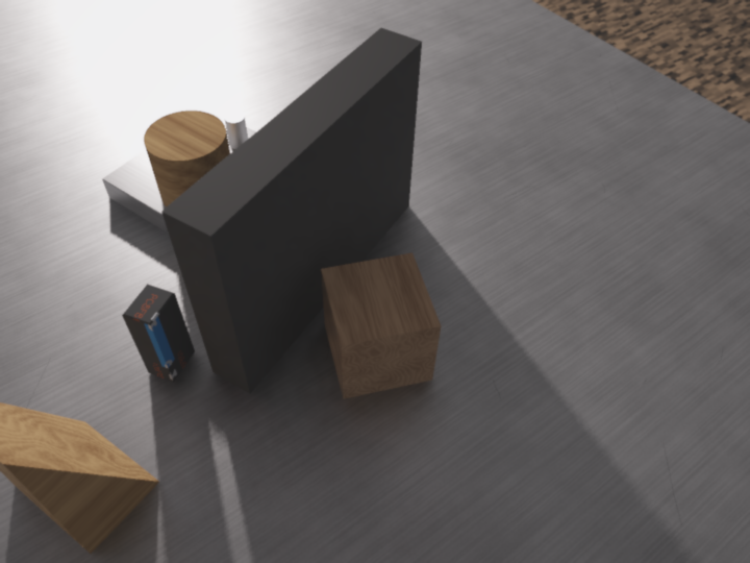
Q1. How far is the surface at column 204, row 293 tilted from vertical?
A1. 0 degrees

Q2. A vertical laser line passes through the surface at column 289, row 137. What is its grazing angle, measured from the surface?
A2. 90 degrees

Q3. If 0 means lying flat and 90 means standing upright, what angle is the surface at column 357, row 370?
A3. 90 degrees

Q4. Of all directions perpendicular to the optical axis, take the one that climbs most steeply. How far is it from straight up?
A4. 50 degrees

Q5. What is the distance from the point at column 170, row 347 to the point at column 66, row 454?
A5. 0.080 meters

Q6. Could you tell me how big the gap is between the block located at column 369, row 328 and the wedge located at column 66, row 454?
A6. 0.100 meters

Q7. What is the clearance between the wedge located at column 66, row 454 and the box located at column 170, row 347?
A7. 0.040 meters

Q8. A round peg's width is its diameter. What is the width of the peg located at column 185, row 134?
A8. 0.049 meters

